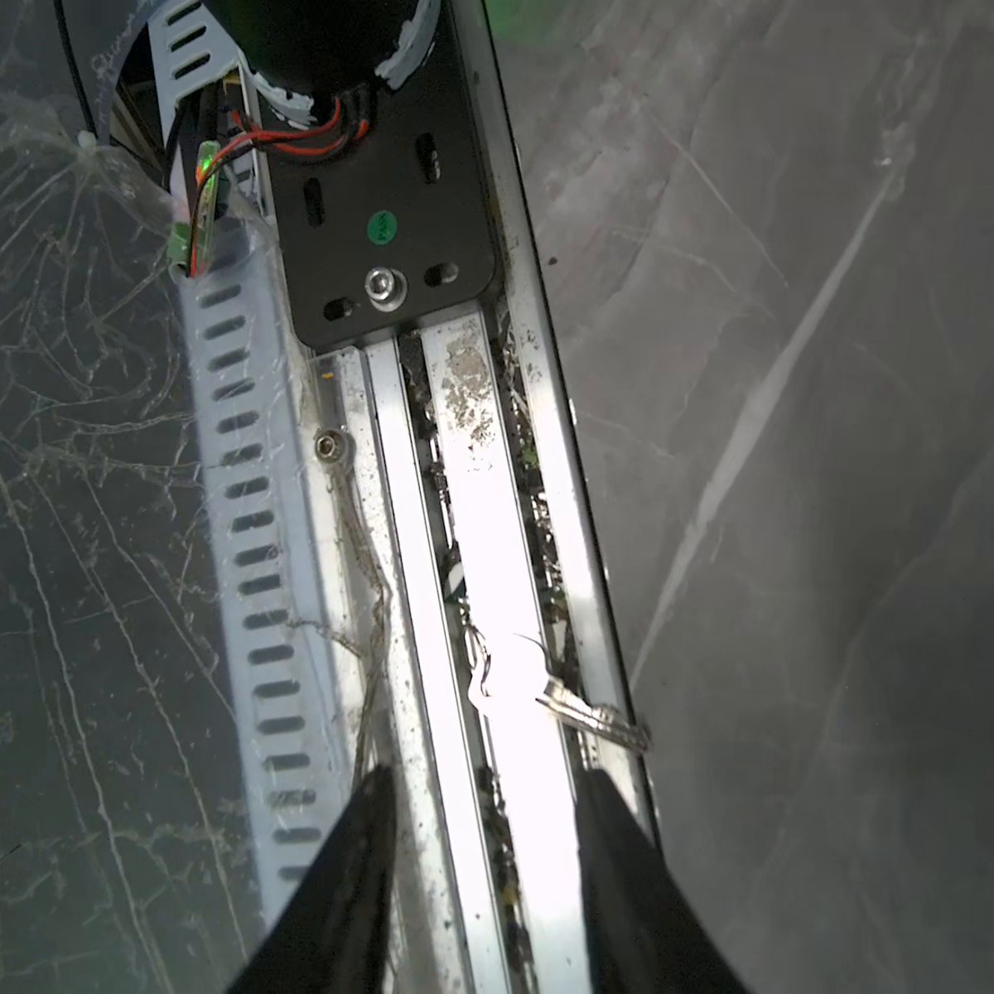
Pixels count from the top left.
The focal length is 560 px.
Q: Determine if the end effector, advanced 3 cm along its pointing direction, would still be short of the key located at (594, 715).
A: Yep.
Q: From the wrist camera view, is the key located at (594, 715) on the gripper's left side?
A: Nope.
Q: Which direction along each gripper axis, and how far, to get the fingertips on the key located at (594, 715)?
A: Right: 3.4 cm, down: 4.2 cm, forward: 5.4 cm.
